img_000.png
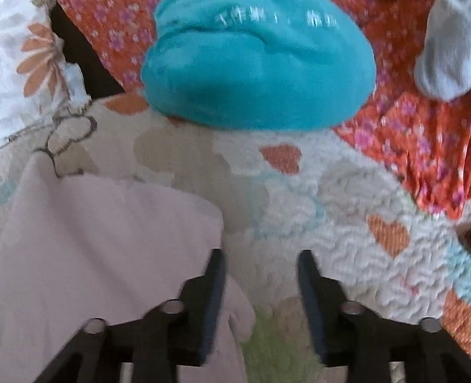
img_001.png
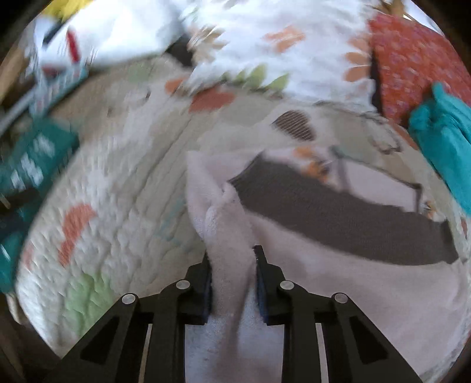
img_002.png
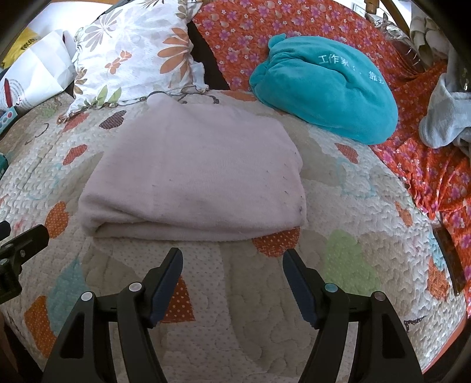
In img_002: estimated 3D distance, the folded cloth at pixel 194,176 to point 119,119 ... 309 mm
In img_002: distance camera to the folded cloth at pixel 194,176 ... 154 mm
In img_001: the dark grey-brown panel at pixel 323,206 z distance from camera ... 176 mm
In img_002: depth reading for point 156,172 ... 154 mm
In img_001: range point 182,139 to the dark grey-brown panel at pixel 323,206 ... 218 mm
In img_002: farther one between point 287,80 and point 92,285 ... Point 287,80
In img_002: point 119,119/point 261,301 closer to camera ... Point 261,301
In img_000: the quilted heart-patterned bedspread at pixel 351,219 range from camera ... 280 mm
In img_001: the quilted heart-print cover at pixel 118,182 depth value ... 208 mm
